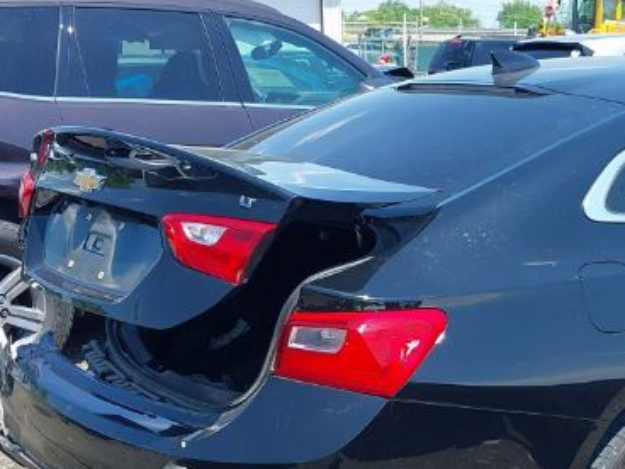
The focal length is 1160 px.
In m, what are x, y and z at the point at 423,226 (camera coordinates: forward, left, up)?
(2.93, -0.28, 0.02)

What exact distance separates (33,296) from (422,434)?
12.1 feet

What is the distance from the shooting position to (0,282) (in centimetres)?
597

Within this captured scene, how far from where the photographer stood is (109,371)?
3.45 m

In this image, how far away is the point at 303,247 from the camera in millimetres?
3010

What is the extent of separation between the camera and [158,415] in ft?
10.2

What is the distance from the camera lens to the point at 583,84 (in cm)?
377

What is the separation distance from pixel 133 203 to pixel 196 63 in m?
3.45

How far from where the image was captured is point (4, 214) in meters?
6.04

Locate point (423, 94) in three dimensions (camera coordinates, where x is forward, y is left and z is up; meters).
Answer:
(4.10, -0.39, 0.49)

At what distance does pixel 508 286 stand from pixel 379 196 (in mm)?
402

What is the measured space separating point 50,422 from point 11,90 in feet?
9.79

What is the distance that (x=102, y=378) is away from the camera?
3.42 m

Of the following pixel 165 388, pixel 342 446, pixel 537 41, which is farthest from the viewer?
pixel 537 41

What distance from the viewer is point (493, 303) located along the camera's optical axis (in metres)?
2.88

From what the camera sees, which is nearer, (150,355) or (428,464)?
(428,464)

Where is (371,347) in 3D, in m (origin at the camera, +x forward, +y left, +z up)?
(2.75, -0.14, -0.27)

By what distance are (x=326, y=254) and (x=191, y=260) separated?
0.35m

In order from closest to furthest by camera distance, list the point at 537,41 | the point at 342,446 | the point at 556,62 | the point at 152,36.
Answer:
1. the point at 342,446
2. the point at 556,62
3. the point at 152,36
4. the point at 537,41

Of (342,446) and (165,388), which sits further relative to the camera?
(165,388)

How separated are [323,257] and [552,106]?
1.02m

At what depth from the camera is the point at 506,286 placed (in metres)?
2.91

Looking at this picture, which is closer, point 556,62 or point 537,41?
point 556,62
